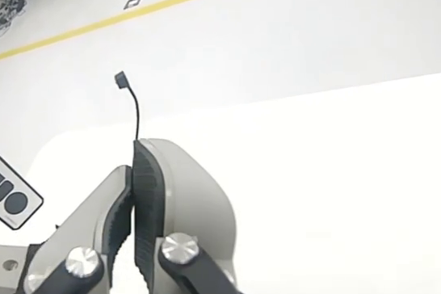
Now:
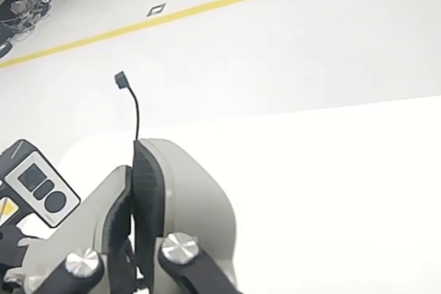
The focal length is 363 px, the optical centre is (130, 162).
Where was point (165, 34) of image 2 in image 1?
[142, 26]
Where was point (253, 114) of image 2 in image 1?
[231, 104]
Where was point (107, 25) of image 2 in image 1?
[85, 19]
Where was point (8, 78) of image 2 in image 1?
out of view
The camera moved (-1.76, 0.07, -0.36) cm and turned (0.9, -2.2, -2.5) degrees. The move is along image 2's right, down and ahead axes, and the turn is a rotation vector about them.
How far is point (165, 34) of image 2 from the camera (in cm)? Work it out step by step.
Match in image 1: (142, 26)
Lens distortion: small
Corrected for the turn = (142, 26) rotated by (-0.9, 2.2, 2.5) degrees = (162, 33)
Disparity in x = 162 - 165 = -3 px, too small to triangulate
Depth ~ 223.7 cm
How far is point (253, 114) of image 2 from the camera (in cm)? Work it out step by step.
Match in image 1: (231, 104)
Lens distortion: small
Corrected for the turn = (231, 104) rotated by (-0.9, 2.2, 2.5) degrees = (248, 114)
Disparity in x = 248 - 253 = -5 px, too small to triangulate
Depth ~ 144.1 cm
